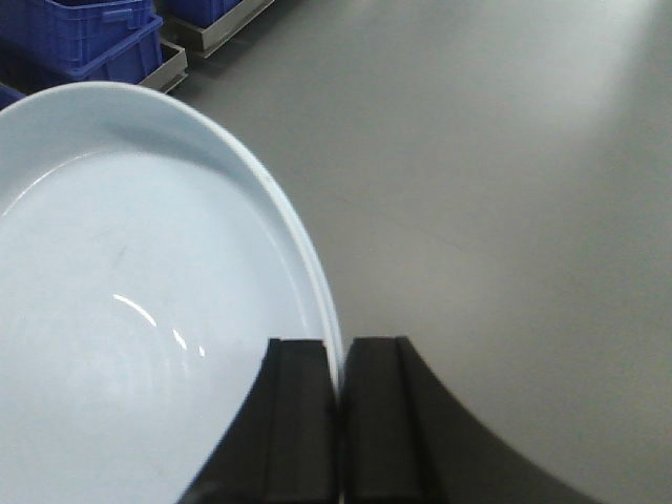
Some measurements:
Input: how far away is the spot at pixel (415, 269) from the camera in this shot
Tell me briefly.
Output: The spot at pixel (415, 269) has a depth from the camera of 3.9 ft.
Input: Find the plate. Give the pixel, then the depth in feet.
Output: (127, 295), 0.5 ft
